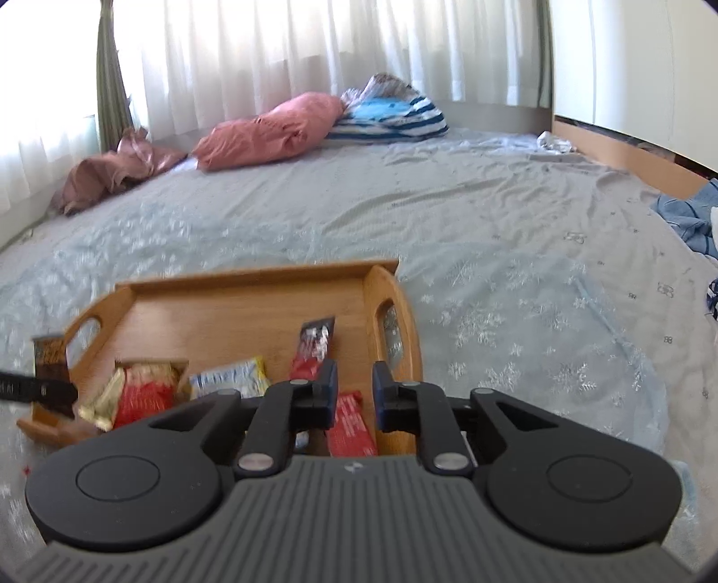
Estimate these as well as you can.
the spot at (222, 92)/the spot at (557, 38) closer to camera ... the spot at (557, 38)
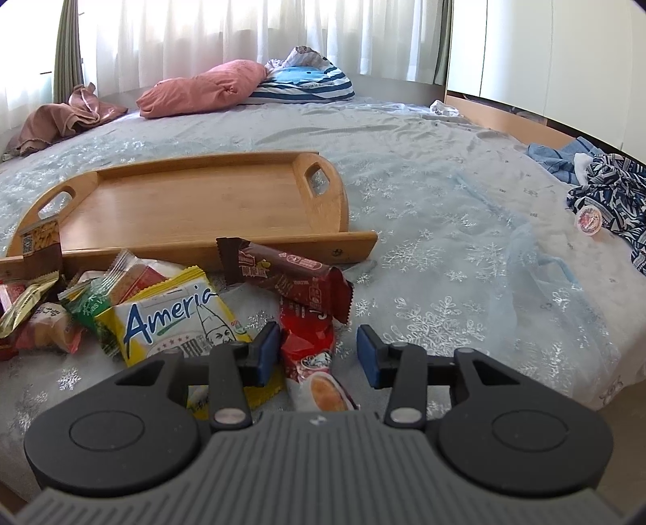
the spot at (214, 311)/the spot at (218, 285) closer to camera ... the spot at (214, 311)
